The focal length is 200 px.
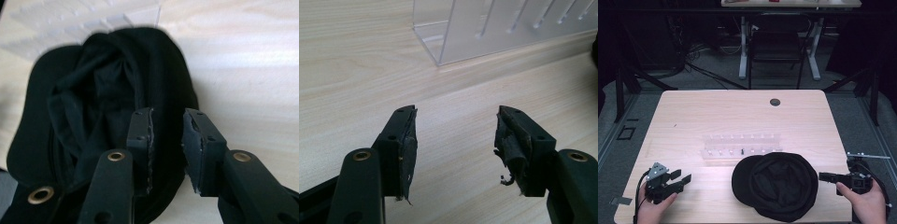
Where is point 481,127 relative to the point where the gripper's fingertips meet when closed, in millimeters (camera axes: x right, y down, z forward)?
(23, 5, 58)

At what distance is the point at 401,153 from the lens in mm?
73

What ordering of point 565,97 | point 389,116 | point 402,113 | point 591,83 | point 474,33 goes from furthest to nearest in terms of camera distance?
1. point 591,83
2. point 565,97
3. point 474,33
4. point 389,116
5. point 402,113

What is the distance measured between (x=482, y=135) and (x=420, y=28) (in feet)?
0.468

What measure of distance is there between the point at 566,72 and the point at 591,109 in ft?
0.172

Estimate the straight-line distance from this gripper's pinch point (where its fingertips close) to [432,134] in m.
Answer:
0.049

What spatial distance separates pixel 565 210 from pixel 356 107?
148mm

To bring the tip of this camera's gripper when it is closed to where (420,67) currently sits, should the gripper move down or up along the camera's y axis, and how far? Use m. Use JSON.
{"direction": "up", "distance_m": 0.050}

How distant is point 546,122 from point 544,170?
0.126m

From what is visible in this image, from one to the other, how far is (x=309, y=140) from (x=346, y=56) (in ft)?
0.283

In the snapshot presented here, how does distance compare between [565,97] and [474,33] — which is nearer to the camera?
[474,33]

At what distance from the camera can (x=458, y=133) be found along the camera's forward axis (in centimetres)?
16.4

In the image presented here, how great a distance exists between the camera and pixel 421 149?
150 millimetres

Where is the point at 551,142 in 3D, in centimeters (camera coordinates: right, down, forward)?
(3.7, 1.1, 7.5)

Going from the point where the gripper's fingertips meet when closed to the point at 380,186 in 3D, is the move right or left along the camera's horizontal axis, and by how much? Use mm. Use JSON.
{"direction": "left", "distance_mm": 24}

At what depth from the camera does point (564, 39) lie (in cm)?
28.1

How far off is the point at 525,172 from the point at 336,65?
0.571 ft

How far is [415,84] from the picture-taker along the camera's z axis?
183 mm

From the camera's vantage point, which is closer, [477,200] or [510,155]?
[510,155]

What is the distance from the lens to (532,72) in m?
0.227

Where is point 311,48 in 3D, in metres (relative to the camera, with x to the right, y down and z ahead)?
(-0.126, -0.058, 0.180)

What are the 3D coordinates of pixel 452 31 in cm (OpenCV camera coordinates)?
(0.3, -6.6, 16.6)

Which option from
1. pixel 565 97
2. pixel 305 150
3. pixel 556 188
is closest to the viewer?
pixel 556 188

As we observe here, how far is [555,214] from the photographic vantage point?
2.77 inches

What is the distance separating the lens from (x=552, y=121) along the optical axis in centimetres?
19.3

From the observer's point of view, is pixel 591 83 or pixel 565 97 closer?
pixel 565 97

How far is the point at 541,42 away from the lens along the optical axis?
262mm
